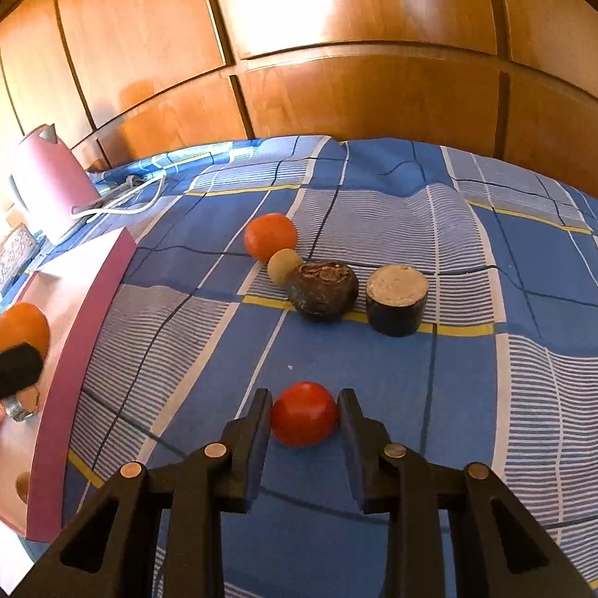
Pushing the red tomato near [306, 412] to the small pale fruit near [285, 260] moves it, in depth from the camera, farther
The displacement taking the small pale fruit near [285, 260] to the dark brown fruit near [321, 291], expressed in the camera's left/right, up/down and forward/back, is 0.022 m right, 0.023 m down and 0.024 m back.
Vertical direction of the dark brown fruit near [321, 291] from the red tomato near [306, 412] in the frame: up
